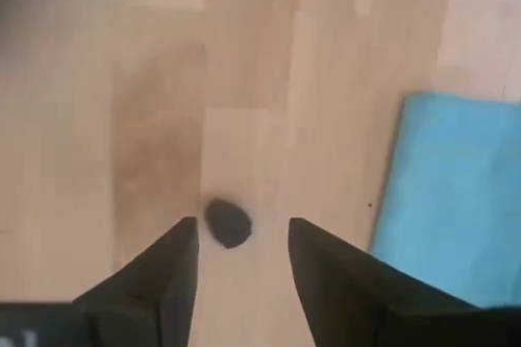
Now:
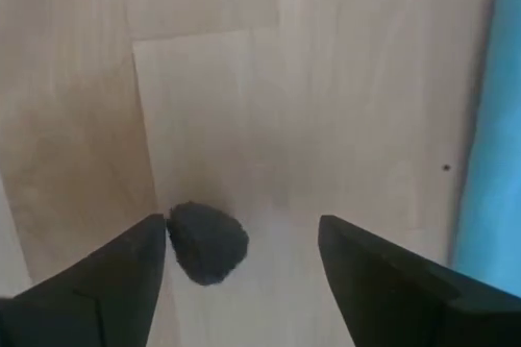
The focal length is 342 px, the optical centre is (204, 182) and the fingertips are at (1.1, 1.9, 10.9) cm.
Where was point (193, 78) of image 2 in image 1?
[234, 133]
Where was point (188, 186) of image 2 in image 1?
[220, 191]
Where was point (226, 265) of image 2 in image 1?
[238, 239]
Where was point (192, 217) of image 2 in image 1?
[220, 207]
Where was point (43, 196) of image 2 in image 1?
[136, 187]
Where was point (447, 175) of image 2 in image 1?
[370, 209]
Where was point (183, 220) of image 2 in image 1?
[215, 208]
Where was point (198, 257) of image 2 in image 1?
[226, 231]
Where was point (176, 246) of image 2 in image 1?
[209, 222]
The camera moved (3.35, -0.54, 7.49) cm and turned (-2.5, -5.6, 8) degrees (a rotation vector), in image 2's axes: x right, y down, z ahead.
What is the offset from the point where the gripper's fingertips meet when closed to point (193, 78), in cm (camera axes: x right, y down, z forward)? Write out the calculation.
In image 1: (234, 133)
Lens distortion: small
With the camera's turn undone = (234, 133) rotated by (2.5, 5.6, -8) degrees = (260, 111)
Parallax in x = 260 - 193 = 67 px
Pixels from centre = 260 - 204 = 56 px
Depth = (focal length * move right - pixels from centre * move ahead) / parallax = (342 * 3.35 - 56 * 7.49) / 67 = (1145.7 - 419.44) / 67 = 726.26 / 67 = 10.8 cm
Right of the camera = (x - centre x) * depth / focal length = (193 - 204) * 10.8 / 342 = -0.3 cm
Down from the camera = (y - centre y) * depth / focal length = (78 - 182) * 10.8 / 342 = -3.3 cm
From the fingertips = (right, down, depth) - fingertips = (-0.3, -3.3, 10.8) - (1.1, 1.9, 10.9) = (-1.4, -5.2, -0.1) cm
Between the fingers? no
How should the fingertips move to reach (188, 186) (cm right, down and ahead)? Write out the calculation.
In image 1: (220, 191)
Lens distortion: small
With the camera's turn undone = (220, 191) rotated by (2.5, 5.6, -8) degrees = (254, 171)
Parallax in x = 254 - 188 = 66 px
Pixels from centre = 254 - 204 = 50 px
Depth = (focal length * move right - pixels from centre * move ahead) / parallax = (342 * 3.35 - 50 * 7.49) / 66 = (1145.7 - 374.5) / 66 = 771.2 / 66 = 11.7 cm
Right of the camera = (x - centre x) * depth / focal length = (188 - 204) * 11.7 / 342 = -0.5 cm
Down from the camera = (y - centre y) * depth / focal length = (186 - 182) * 11.7 / 342 = 0.1 cm
From the fingertips = (right, down, depth) - fingertips = (-0.5, 0.1, 11.7) - (1.1, 1.9, 10.9) = (-1.6, -1.8, 0.8) cm
Between the fingers? maybe
